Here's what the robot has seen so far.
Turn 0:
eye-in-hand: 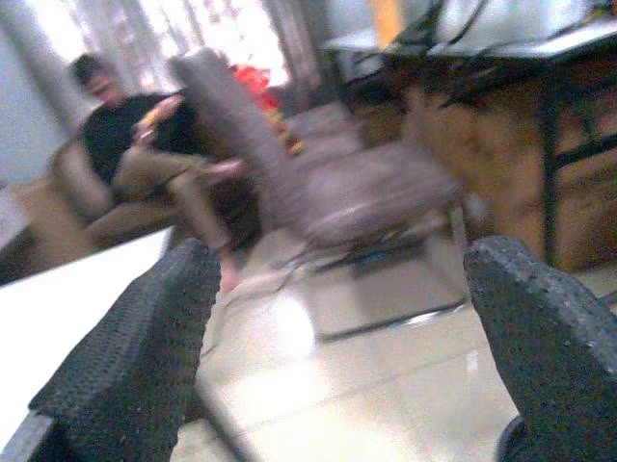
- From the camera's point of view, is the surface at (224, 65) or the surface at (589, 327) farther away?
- The surface at (224, 65)
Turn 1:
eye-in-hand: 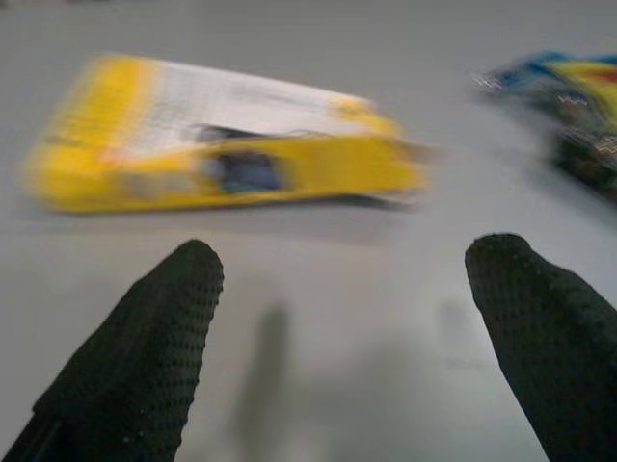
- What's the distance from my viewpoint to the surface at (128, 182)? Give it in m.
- About 0.207 metres
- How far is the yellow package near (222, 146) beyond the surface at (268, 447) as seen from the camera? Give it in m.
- About 0.063 metres
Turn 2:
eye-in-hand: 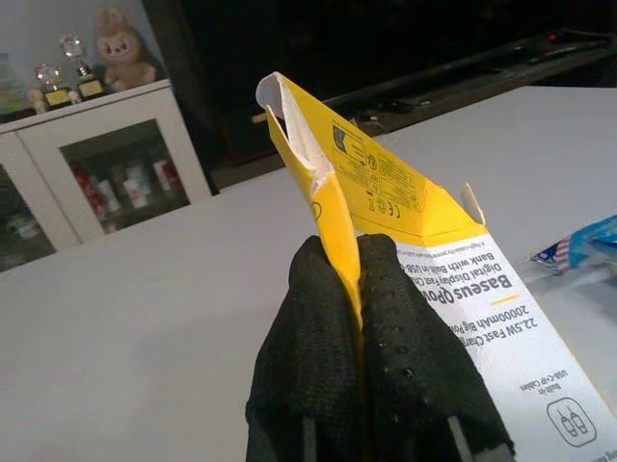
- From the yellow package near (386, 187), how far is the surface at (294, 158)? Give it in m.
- About 0.058 metres
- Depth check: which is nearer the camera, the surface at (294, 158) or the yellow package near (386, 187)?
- The surface at (294, 158)
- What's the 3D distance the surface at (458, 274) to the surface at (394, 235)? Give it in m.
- About 0.028 metres
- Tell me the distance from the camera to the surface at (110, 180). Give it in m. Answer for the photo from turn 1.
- About 0.204 metres
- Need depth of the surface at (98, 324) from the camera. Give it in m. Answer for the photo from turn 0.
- About 0.068 metres
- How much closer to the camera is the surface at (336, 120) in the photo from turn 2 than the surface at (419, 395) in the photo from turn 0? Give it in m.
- 0.830 metres
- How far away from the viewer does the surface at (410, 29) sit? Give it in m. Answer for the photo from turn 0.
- About 1.040 metres
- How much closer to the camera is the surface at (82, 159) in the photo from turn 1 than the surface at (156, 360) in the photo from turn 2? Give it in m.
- 0.102 metres
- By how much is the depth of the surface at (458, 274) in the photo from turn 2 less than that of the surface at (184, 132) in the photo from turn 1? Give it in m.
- 0.102 metres
